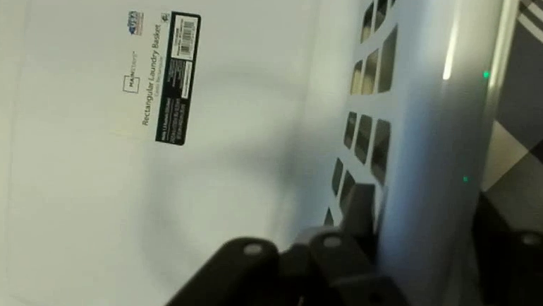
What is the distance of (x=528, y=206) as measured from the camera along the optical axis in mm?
361

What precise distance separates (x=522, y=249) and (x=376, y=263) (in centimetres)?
3.6

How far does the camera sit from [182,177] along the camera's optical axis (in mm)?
314

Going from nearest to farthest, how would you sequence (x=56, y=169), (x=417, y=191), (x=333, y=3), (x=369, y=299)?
(x=369, y=299) < (x=417, y=191) < (x=333, y=3) < (x=56, y=169)

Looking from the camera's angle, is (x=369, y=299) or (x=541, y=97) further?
(x=541, y=97)

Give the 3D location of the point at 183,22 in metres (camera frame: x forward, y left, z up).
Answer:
(0.319, 0.052, 0.079)

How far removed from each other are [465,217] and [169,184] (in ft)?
0.72

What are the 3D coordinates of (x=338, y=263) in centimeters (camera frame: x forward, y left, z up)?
(11.8, -1.6, -2.5)

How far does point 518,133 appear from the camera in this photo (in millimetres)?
356

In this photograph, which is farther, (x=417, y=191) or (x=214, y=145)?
(x=214, y=145)

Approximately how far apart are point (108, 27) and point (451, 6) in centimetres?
25.9

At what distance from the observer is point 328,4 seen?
0.30m

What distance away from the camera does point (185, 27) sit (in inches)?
12.54

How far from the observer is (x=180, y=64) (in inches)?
12.61

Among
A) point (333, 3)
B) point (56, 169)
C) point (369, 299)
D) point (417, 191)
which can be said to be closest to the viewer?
point (369, 299)

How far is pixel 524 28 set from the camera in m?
0.35

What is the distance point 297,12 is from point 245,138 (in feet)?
0.26

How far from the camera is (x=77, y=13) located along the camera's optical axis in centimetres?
33.3

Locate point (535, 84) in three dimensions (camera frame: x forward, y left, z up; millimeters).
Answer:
(350, -187, 48)

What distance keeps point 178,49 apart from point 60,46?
0.08 metres

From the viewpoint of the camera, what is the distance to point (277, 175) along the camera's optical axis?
303mm
